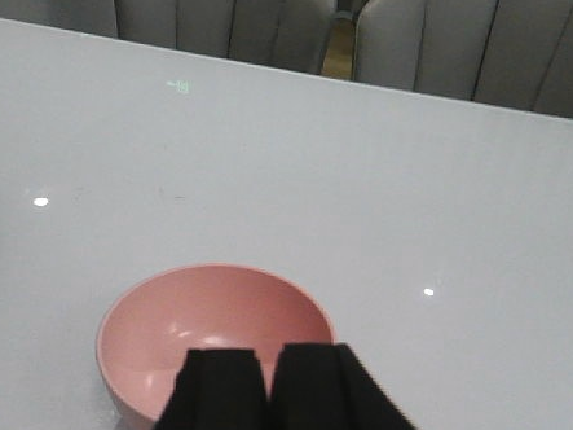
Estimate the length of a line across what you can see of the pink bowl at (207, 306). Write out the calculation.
True size ~ 13.3 cm
Edges: (101, 368), (311, 298)
Apparent size = sqrt((311 - 101)**2 + (368 - 298)**2) = 221 px
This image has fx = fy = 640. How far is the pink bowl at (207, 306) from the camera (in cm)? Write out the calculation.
Distance from the camera = focal length * true size / apparent size = 640 * 13.3 / 221 = 38.5 cm
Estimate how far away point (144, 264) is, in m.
0.508
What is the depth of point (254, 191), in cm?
62.4
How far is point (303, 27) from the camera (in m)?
1.257
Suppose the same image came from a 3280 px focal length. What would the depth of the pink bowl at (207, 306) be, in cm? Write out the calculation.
Distance from the camera = focal length * true size / apparent size = 3280 * 13.3 / 221 = 197.4 cm
